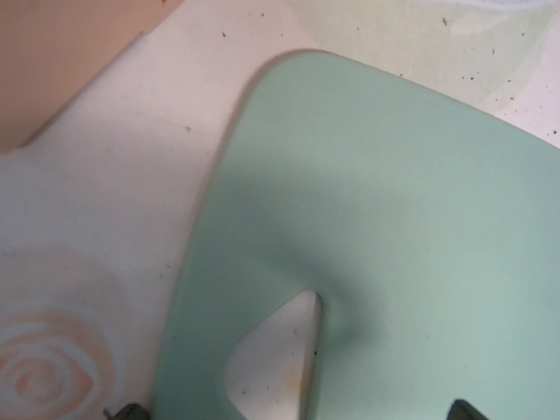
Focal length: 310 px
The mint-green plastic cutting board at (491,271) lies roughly 10.6 centimeters from the fingertips.
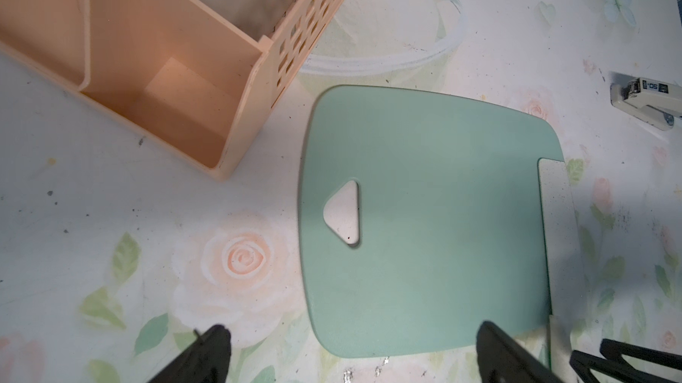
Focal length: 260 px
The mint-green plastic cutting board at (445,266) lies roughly 19.2 centimeters from the fingertips.
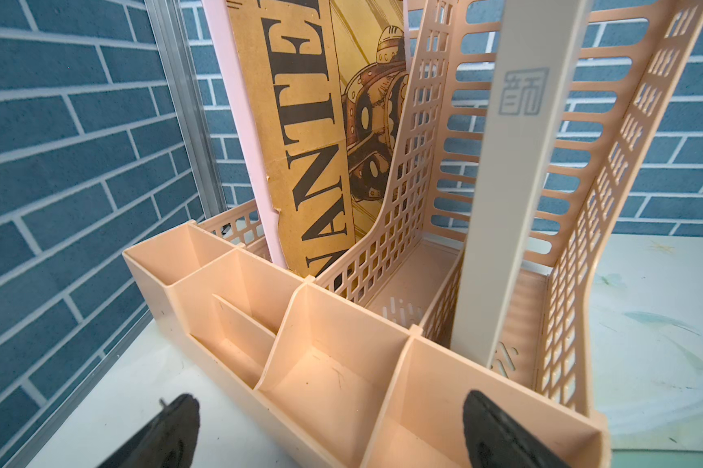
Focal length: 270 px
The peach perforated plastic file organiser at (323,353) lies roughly 12.6 centimeters from the fingertips.
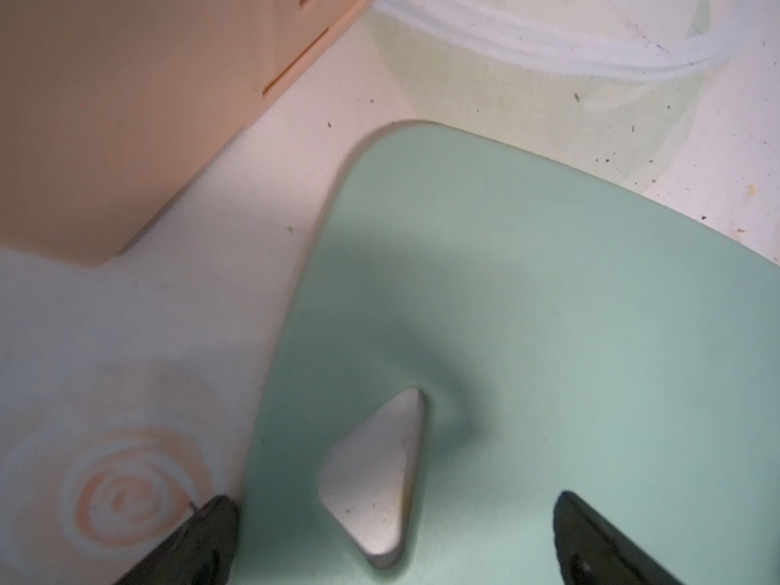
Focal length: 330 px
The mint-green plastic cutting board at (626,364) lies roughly 11.1 centimeters from the fingertips.
